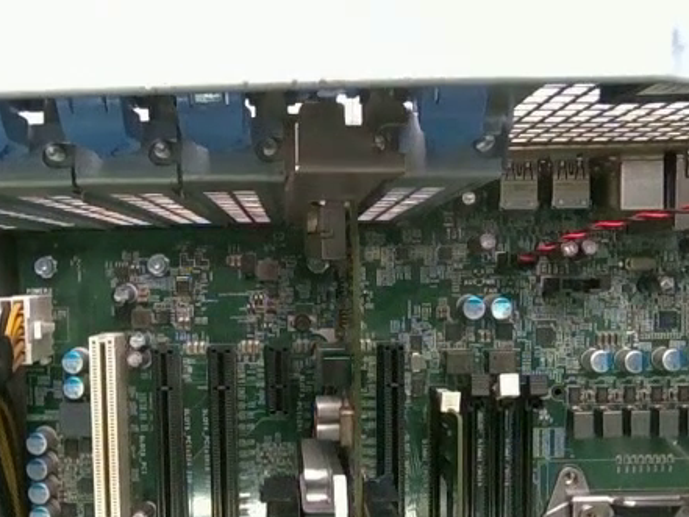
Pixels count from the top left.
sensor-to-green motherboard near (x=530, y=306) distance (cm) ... 23.1
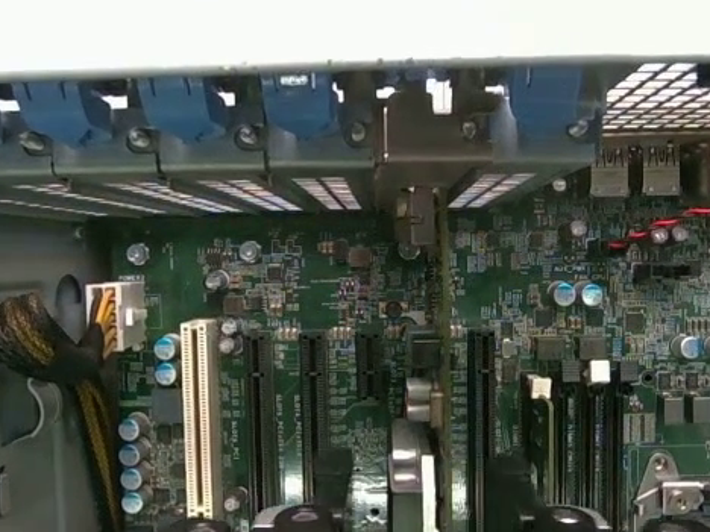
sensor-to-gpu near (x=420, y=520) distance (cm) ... 14.5
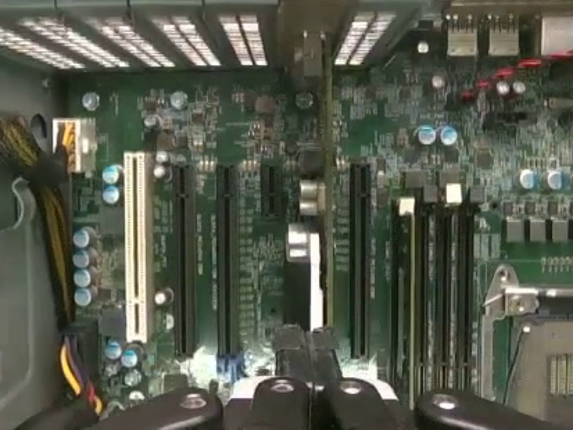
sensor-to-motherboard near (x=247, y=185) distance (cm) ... 25.5
